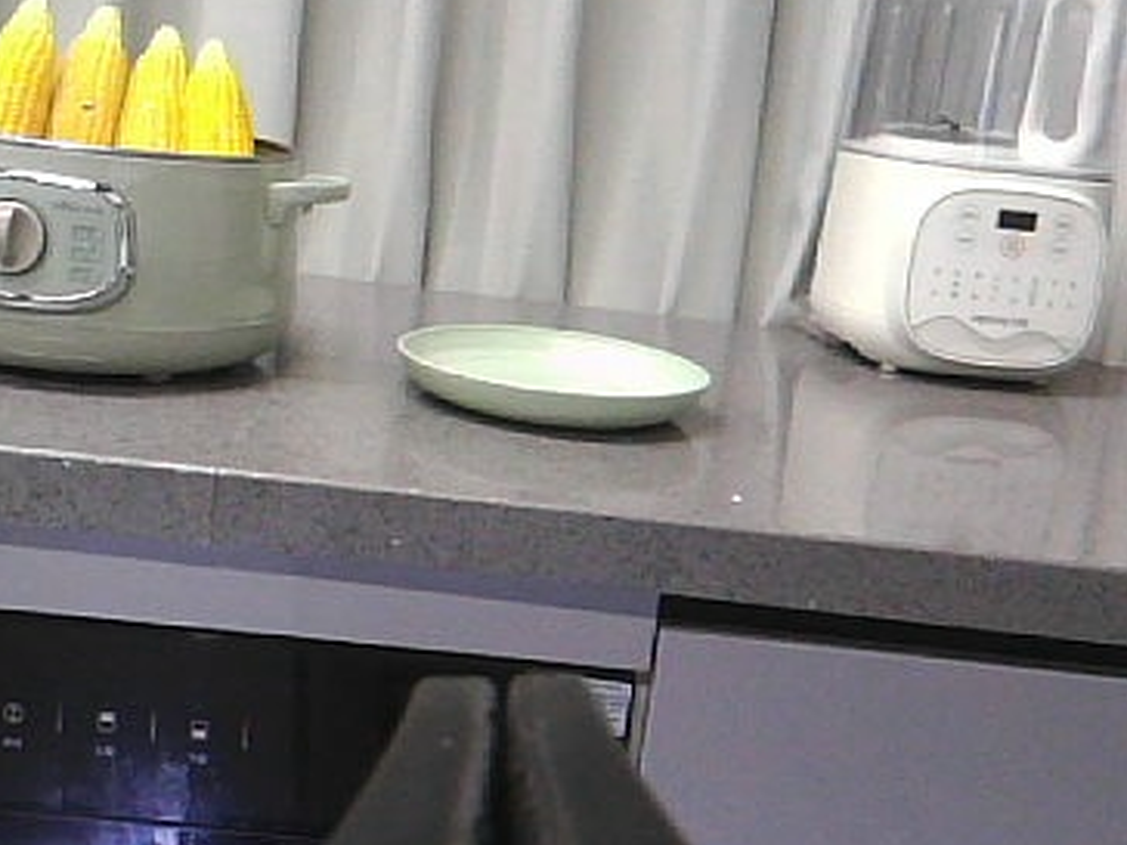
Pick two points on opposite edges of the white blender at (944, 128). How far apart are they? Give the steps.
Actual size ≈ 22.0 cm
Edge pixels: (848, 114), (1111, 154)
Size in pixels = √((1111 − 848)² + (154 − 114)²) = 266 px
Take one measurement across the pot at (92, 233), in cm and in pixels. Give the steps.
Actual size ≈ 12.0 cm
Edge pixels: (78, 369), (101, 151)
Size in pixels = √((101 − 78)² + (369 − 151)²) = 219 px
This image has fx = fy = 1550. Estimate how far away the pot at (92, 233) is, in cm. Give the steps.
Depth = focal length × actual size ÷ size in pixels = 1550 × 12.0 ÷ 219 = 84.9 cm
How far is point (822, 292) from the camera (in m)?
1.28
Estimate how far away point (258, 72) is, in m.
1.32
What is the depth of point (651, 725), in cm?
79.6
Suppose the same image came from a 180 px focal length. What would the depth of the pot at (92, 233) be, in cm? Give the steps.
Depth = focal length × actual size ÷ size in pixels = 180 × 12.0 ÷ 219 = 9.9 cm
